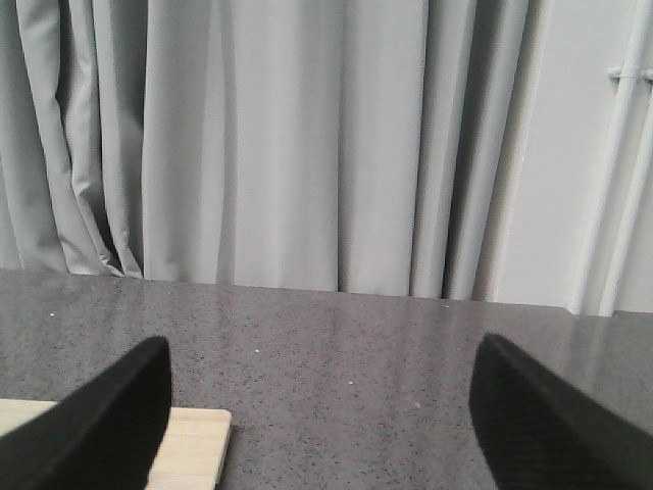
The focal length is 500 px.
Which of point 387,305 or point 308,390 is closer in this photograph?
point 308,390

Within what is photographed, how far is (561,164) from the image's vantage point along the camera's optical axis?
717 mm

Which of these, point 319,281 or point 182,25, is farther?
point 319,281

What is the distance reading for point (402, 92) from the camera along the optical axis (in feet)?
2.239

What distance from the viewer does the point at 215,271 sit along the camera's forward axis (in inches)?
30.34

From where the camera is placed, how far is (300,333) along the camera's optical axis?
62.9cm

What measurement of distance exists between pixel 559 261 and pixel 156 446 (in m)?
0.763

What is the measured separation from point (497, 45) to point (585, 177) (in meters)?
0.227

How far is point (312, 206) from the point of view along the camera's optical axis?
0.728 metres

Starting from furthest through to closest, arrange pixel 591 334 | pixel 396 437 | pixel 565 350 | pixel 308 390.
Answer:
pixel 591 334, pixel 565 350, pixel 308 390, pixel 396 437

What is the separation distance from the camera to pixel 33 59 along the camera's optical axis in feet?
2.117

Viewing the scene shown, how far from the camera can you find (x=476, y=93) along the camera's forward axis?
0.706 meters

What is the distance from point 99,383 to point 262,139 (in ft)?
2.168

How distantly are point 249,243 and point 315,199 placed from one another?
5.12 inches

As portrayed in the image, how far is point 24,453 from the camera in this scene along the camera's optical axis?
0.069m

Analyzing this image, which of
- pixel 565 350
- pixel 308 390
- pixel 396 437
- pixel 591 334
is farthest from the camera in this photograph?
pixel 591 334

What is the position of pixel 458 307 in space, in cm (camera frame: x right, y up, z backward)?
(19.1, -10.9, -74.5)

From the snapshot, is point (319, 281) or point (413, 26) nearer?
point (413, 26)

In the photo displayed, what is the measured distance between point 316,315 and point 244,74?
357 millimetres

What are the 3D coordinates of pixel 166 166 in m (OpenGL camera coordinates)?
(-0.230, 0.095, -0.705)

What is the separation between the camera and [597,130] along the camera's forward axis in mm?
705

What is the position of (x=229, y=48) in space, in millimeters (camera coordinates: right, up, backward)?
(-142, 261, -706)

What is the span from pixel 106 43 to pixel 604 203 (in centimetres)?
70.7
